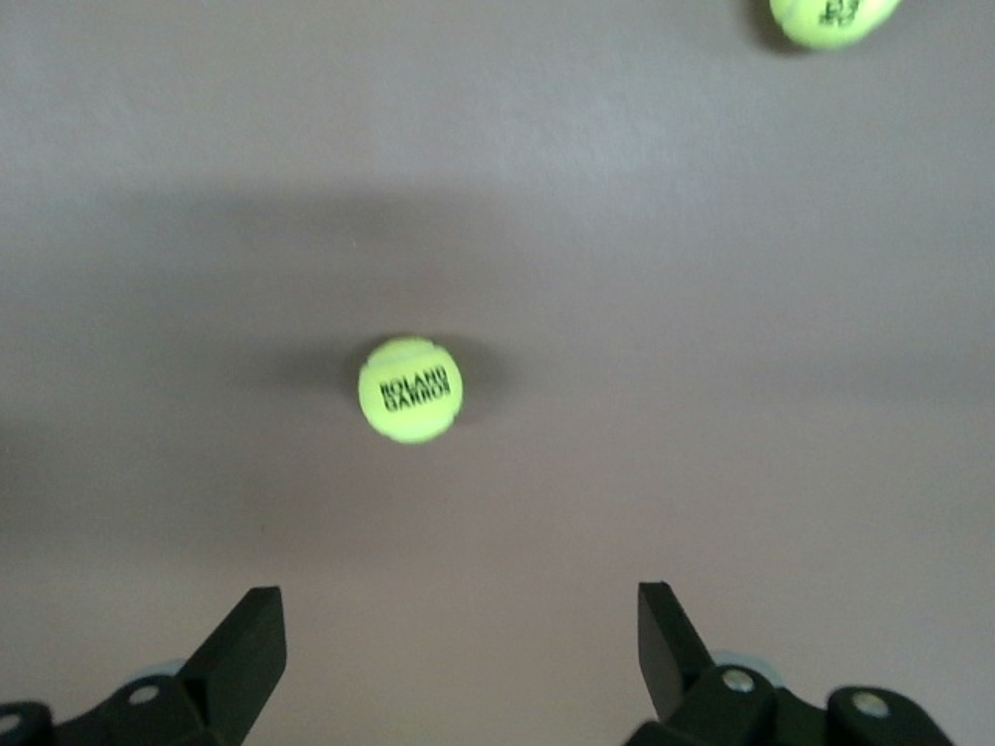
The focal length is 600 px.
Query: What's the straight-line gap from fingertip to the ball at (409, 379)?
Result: 21.9 centimeters
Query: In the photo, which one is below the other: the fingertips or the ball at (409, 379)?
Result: the fingertips
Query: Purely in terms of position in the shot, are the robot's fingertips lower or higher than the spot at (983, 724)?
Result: higher
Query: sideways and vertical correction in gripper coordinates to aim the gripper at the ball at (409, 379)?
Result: left 4.3 centimeters; up 3.3 centimeters
